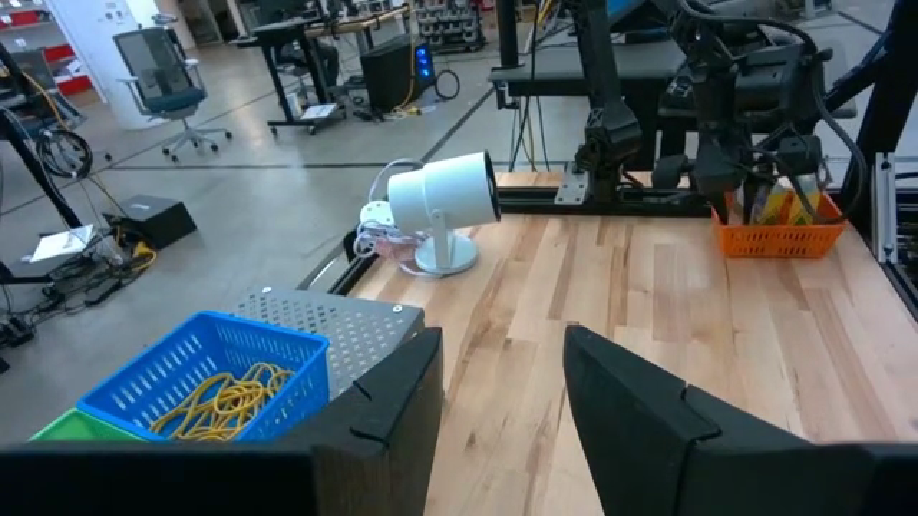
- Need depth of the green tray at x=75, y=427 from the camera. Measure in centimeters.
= 33.5
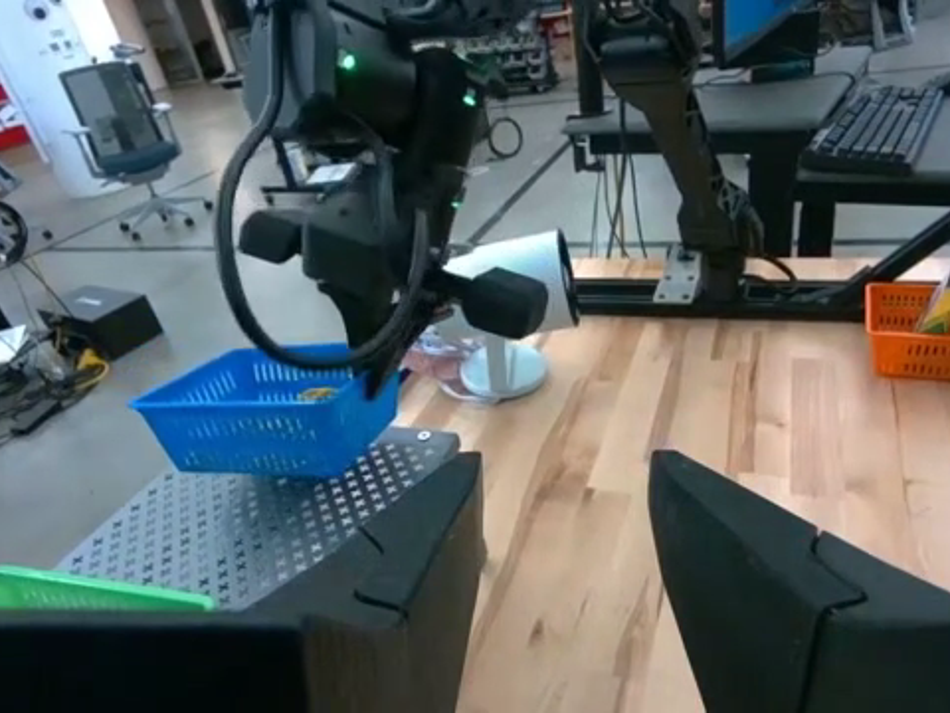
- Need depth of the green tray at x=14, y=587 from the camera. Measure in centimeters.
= 33.4
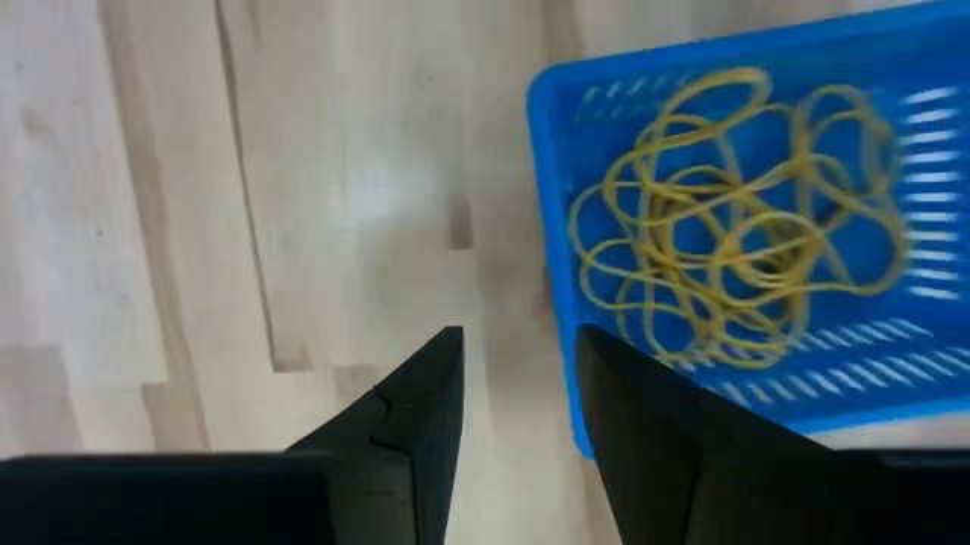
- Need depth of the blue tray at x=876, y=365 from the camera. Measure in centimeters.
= 16.7
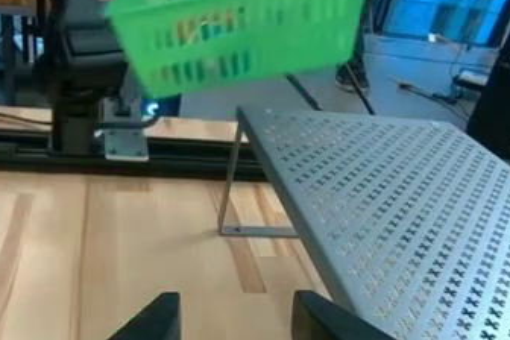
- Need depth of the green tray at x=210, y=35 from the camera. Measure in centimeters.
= 28.4
